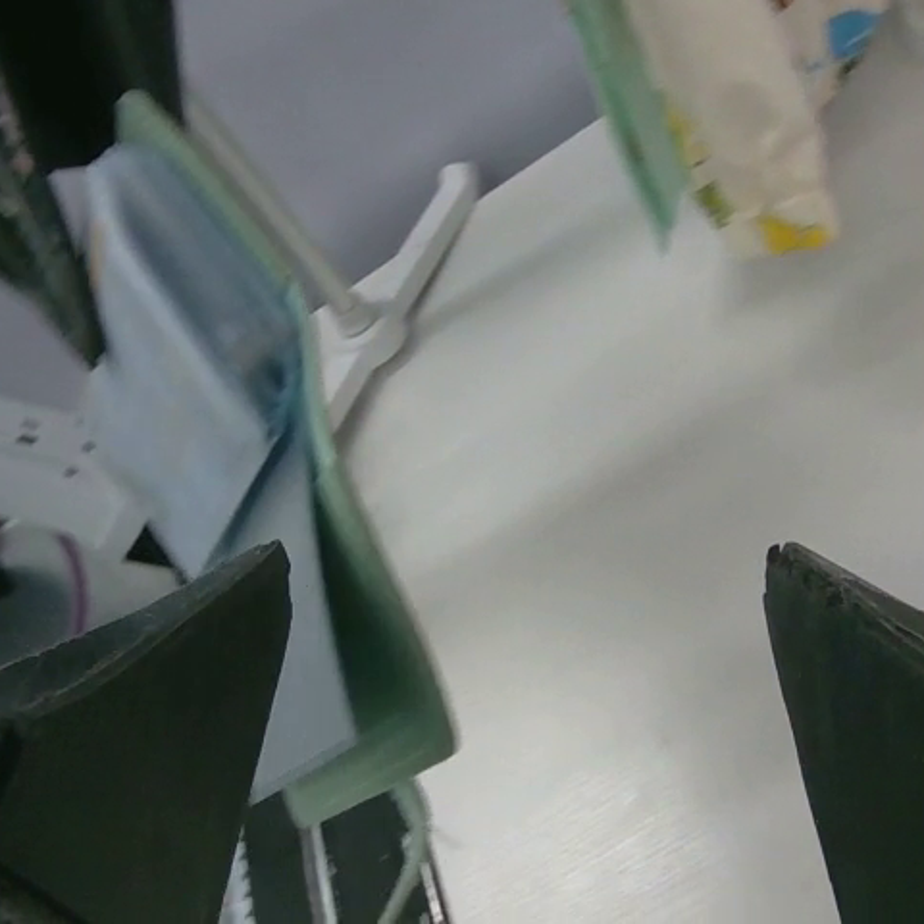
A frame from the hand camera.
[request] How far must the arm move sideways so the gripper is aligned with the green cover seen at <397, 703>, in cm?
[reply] Left: 2.3 cm.
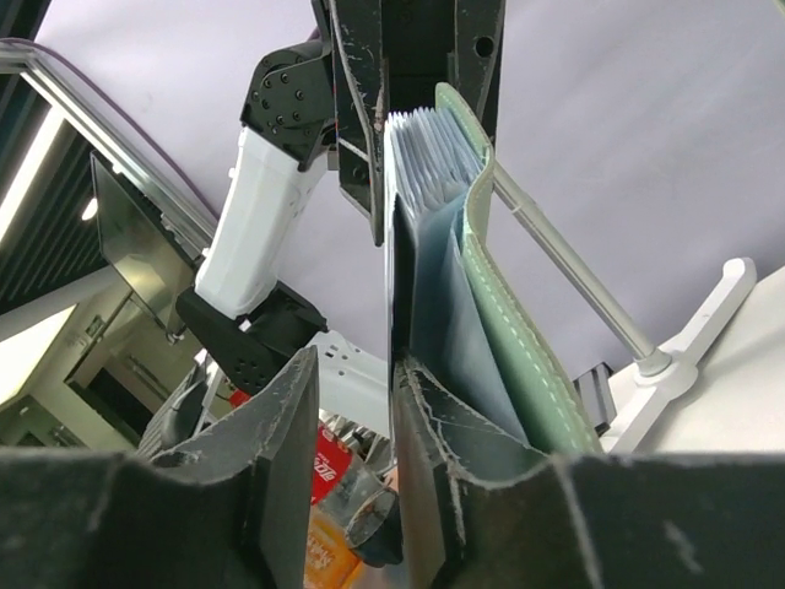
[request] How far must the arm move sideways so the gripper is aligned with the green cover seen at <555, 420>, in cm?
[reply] Right: 4.1 cm.
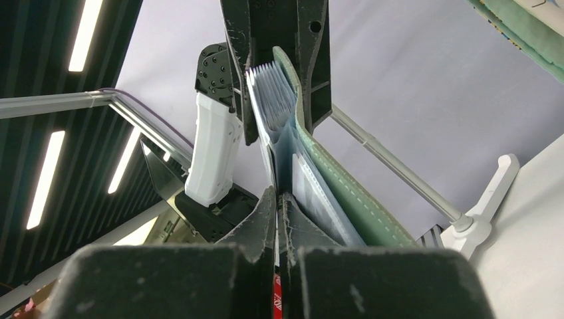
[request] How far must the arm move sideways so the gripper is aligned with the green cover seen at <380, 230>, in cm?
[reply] Right: 3.1 cm.
